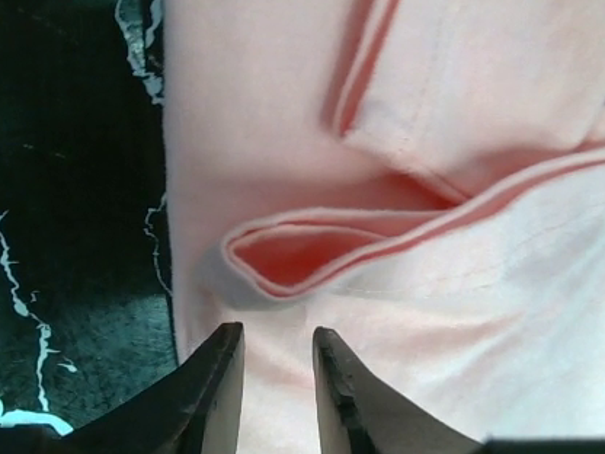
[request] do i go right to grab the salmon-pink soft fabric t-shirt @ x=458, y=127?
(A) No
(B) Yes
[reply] B
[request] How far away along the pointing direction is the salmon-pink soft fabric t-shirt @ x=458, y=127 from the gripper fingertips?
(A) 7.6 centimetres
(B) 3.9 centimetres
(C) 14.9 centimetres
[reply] B
